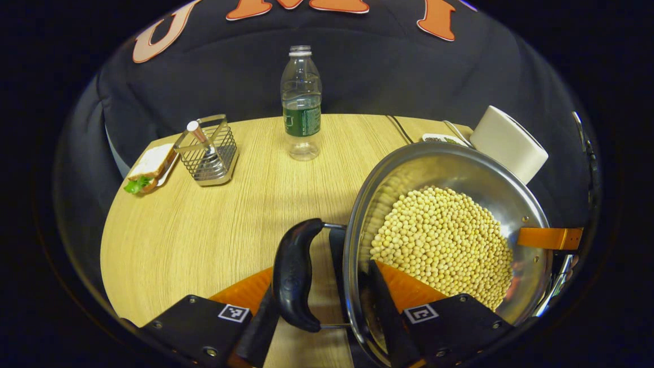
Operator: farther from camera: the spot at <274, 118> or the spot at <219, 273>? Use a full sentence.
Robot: Depth comparison of the spot at <274, 118> and the spot at <219, 273>: the farther is the spot at <274, 118>.
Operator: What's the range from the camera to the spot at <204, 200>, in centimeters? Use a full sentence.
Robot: The depth of the spot at <204, 200> is 29.6 cm.
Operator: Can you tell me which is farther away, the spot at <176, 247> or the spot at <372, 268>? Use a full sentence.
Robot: In this photo, of the spot at <176, 247> and the spot at <372, 268>, the more distant one is the spot at <176, 247>.
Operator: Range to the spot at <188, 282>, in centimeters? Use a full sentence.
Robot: The spot at <188, 282> lies at roughly 18.0 cm from the camera.
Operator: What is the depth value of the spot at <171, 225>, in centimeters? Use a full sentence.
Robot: The spot at <171, 225> sits 24.9 cm from the camera.
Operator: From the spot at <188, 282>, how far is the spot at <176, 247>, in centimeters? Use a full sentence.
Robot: Between the spot at <188, 282> and the spot at <176, 247>, the distance is 7.9 cm.
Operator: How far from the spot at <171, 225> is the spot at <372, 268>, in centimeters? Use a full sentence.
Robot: In the real scene, the spot at <372, 268> and the spot at <171, 225> are separated by 36.2 cm, point to point.
